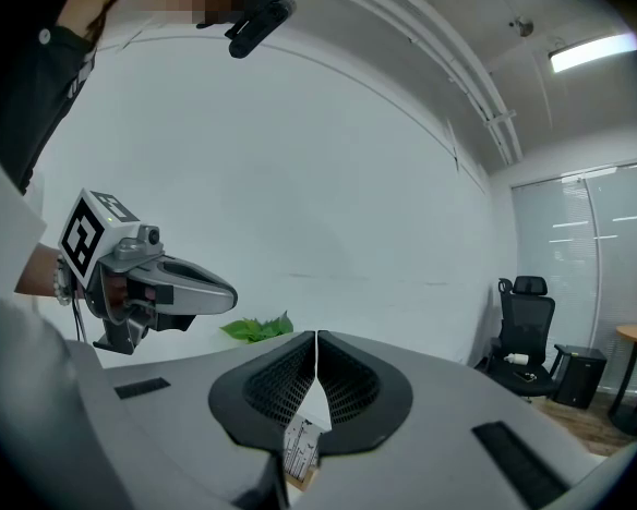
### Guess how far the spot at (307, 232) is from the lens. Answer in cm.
53.3 centimetres from the camera.

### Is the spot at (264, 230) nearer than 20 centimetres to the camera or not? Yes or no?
no

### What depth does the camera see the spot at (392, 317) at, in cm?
Its depth is about 67.5 centimetres.

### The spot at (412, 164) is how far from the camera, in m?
It's about 0.773 metres away.

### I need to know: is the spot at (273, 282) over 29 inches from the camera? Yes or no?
no

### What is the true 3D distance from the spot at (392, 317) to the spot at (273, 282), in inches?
Around 21.1 inches, point to point.

